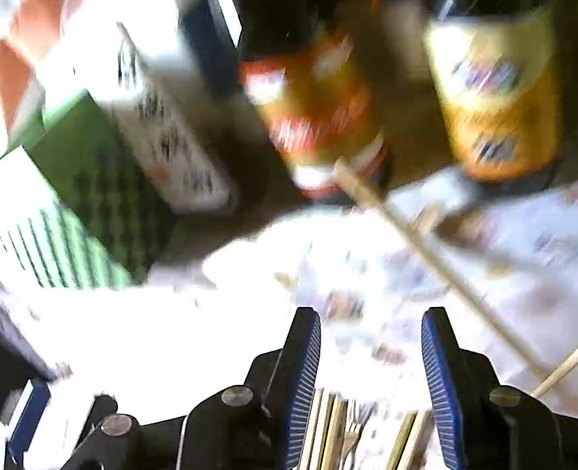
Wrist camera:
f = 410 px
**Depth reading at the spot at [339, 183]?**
Approximately 229 millimeters.

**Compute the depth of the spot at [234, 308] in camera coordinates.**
Its depth is about 312 millimeters.

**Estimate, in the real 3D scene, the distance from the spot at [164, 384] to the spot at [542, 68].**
About 424 millimeters, straight-line.

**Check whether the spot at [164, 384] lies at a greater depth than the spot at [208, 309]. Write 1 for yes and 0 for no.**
1

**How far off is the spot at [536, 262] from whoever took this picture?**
Looks like 191 millimeters.

